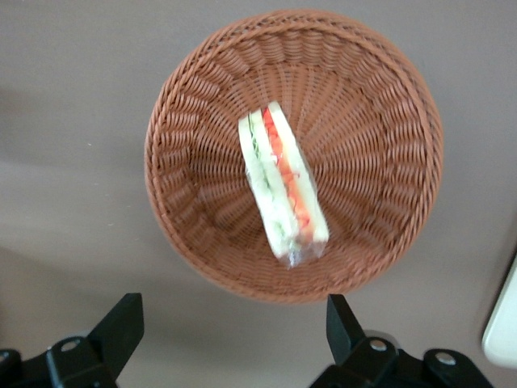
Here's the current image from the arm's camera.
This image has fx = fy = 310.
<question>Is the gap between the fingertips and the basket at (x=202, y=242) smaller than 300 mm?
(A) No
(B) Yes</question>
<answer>B</answer>
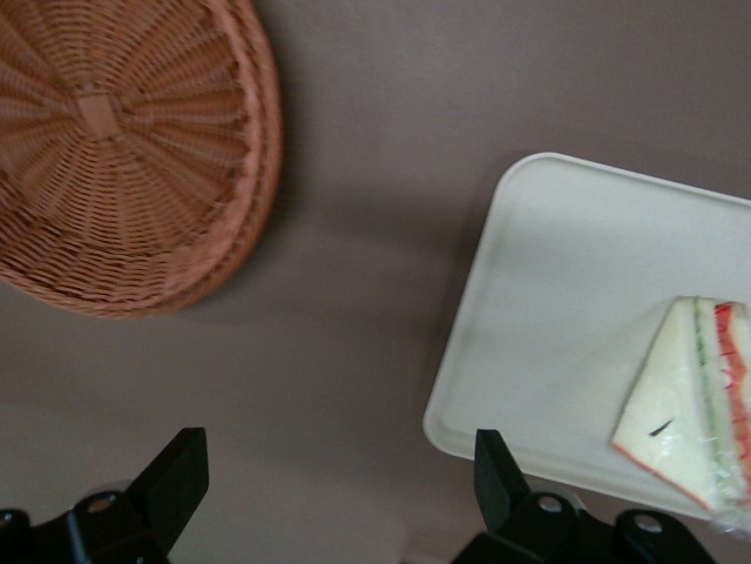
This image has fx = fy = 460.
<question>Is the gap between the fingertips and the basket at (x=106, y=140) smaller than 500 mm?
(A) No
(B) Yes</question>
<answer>B</answer>
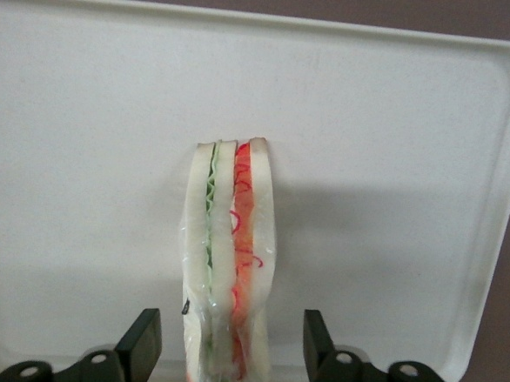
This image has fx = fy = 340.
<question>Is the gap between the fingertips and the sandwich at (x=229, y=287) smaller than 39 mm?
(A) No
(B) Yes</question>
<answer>B</answer>
